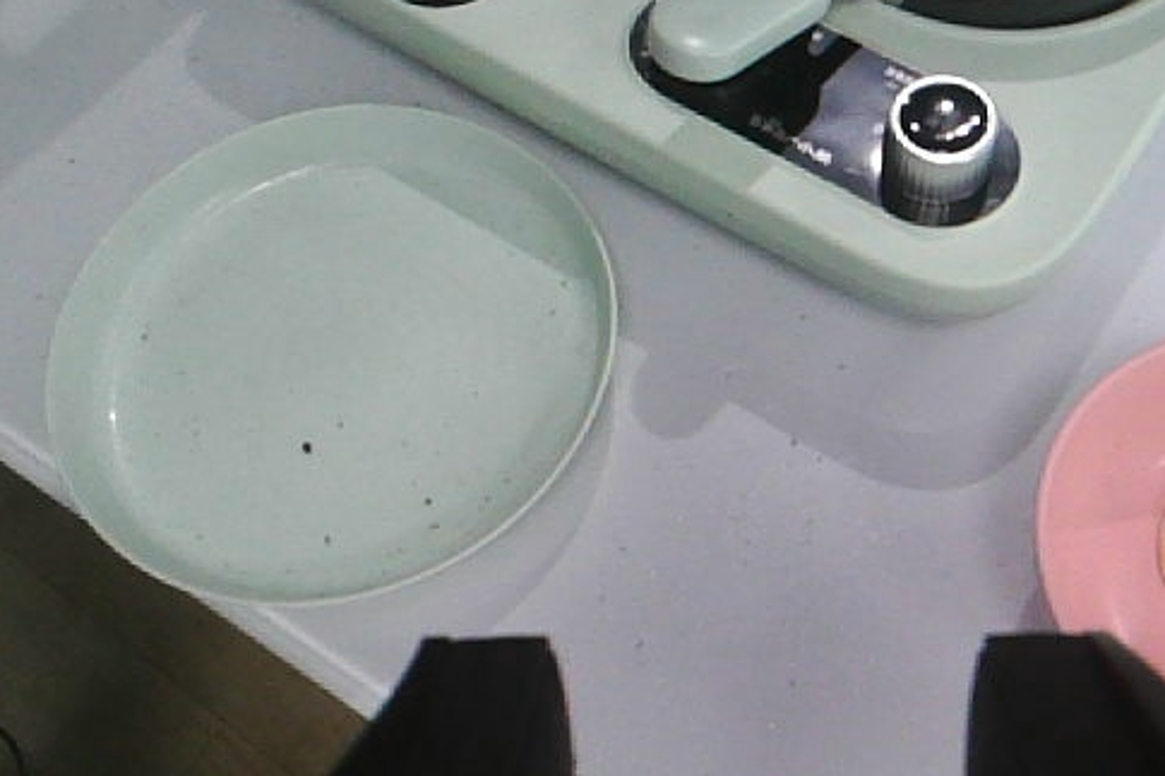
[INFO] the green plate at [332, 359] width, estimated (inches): 7.3
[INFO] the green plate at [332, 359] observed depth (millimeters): 404
